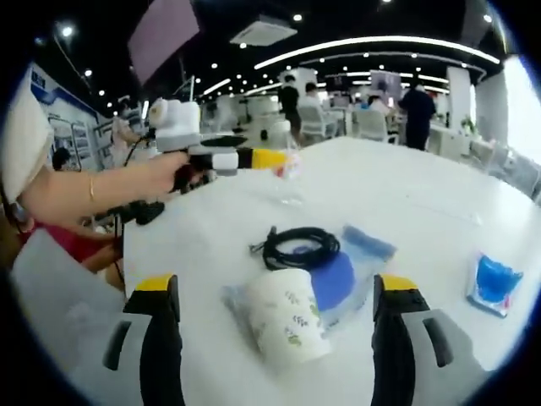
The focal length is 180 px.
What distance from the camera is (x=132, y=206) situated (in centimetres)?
40.5

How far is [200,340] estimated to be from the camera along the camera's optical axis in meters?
0.14

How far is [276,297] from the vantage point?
0.12m

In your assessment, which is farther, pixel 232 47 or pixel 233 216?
pixel 232 47

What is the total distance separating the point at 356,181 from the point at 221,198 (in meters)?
0.36

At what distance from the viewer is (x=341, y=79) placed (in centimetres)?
269.0

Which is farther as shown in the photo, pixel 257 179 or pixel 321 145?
pixel 321 145

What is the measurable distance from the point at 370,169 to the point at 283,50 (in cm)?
484.4

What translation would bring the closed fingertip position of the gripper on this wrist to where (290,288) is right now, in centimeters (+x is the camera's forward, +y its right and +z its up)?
(0.3, 0.1, -1.6)

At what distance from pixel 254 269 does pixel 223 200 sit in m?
0.24

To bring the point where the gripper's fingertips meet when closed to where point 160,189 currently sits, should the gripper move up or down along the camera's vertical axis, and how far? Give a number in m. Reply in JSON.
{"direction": "up", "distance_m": 0.069}

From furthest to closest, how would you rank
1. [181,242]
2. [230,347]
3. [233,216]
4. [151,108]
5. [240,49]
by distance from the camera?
[240,49] > [233,216] > [181,242] > [151,108] > [230,347]

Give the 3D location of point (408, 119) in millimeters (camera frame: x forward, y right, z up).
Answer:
(1732, 1792, 1064)

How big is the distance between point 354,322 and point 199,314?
0.18 m

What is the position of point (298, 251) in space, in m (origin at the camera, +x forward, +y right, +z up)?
(0.257, 0.036, -0.078)

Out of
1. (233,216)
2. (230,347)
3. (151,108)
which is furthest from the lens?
(233,216)

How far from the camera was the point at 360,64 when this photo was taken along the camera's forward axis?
4246 mm

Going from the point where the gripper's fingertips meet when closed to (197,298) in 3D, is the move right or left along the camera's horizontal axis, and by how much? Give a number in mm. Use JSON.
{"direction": "left", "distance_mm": 116}

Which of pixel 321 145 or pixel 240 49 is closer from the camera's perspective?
pixel 321 145

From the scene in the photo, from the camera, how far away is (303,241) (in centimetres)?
28.1

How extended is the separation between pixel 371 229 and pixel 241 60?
5.36 m

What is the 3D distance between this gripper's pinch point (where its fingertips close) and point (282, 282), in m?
0.01

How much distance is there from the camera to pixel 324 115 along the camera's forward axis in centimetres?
259.1

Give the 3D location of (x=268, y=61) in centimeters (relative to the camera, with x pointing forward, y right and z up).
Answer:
(410.6, -18.9, 401.5)

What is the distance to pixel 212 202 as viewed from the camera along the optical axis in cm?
44.1

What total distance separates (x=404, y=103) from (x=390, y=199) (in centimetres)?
235.6

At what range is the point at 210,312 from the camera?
181 millimetres
